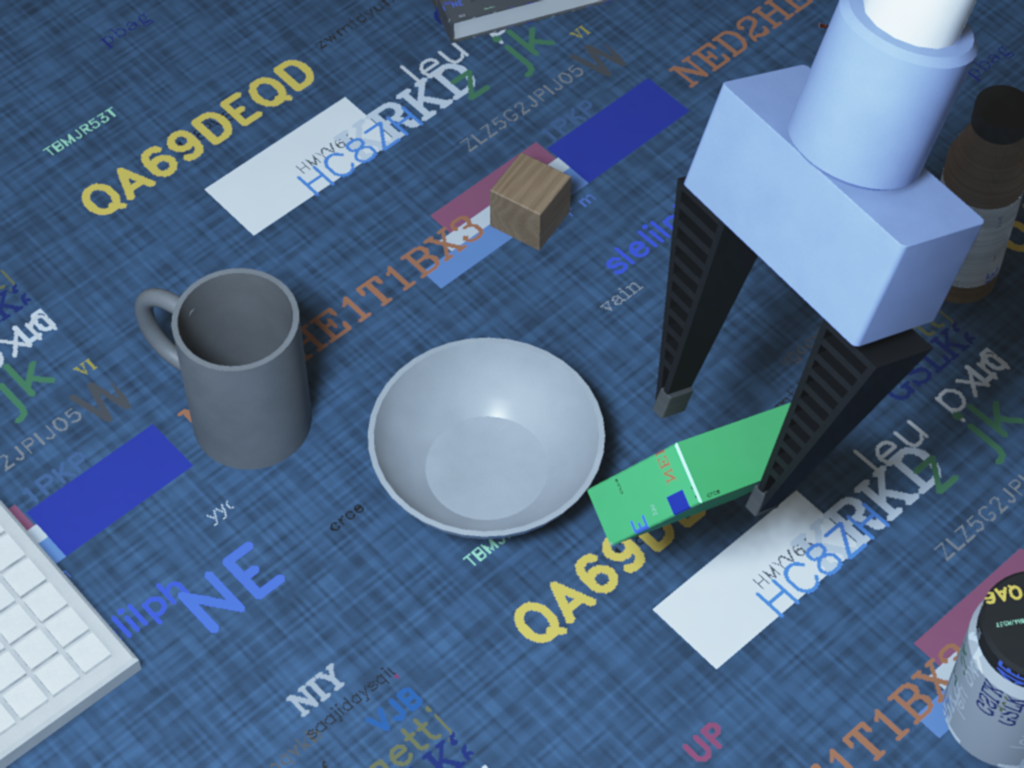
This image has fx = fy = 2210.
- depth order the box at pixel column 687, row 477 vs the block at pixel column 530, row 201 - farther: The block.
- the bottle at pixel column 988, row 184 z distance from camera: 1168 millimetres.
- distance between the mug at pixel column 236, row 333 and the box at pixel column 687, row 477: 306 millimetres.
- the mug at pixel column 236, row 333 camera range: 1190 millimetres.
